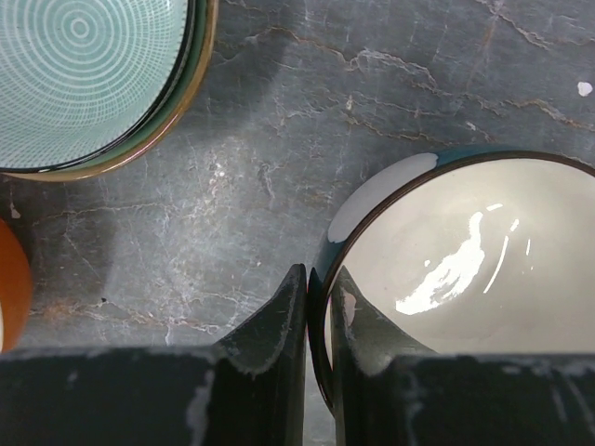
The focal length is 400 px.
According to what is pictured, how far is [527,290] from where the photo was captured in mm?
152

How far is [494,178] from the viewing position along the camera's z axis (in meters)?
0.142

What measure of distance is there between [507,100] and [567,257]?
8.3cm

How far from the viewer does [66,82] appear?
16.4 cm

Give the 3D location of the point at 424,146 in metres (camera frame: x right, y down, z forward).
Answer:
(0.062, -0.037, 0.191)

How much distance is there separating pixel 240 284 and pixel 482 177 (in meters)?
0.131

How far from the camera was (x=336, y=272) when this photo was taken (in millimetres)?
121

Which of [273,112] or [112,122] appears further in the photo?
[273,112]

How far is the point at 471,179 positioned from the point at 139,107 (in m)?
0.117

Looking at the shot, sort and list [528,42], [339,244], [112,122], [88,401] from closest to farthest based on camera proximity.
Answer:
[88,401]
[339,244]
[112,122]
[528,42]

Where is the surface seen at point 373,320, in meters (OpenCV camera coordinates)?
(0.018, 0.023, 0.092)

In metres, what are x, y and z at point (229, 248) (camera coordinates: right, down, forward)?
(-0.035, 0.013, 0.210)

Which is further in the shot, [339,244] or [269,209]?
[269,209]

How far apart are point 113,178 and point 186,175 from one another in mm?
37

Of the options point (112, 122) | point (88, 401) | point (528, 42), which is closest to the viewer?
point (88, 401)

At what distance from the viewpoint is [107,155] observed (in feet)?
0.444

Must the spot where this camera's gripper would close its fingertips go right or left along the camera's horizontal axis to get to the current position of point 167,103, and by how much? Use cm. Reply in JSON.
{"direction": "left", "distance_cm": 5.0}

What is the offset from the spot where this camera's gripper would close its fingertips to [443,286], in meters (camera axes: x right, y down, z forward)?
(0.053, 0.008, 0.015)

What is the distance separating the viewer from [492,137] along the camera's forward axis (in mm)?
188

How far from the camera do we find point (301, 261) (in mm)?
209

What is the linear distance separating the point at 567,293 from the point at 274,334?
0.393ft

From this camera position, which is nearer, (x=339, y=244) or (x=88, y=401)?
(x=88, y=401)

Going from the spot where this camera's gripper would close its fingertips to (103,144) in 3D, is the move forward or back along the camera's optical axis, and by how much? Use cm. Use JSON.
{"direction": "back", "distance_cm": 2.0}

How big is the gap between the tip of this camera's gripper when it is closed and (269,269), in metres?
0.067

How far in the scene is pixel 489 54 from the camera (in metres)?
0.179

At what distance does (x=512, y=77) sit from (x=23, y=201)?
0.248 m

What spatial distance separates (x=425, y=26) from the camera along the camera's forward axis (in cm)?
17.9
